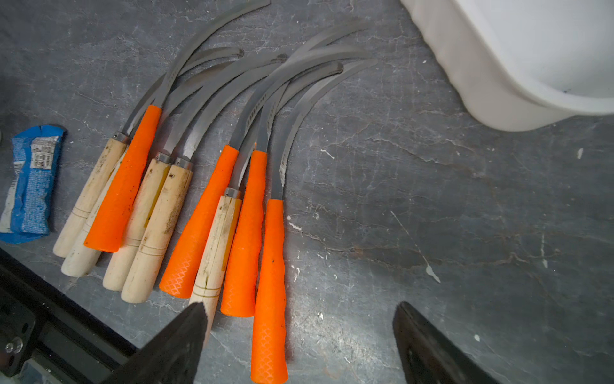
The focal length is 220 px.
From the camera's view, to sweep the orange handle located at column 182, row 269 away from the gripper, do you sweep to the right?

no

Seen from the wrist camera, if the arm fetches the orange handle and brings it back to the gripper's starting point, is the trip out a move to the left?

yes

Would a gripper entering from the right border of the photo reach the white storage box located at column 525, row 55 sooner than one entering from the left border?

yes

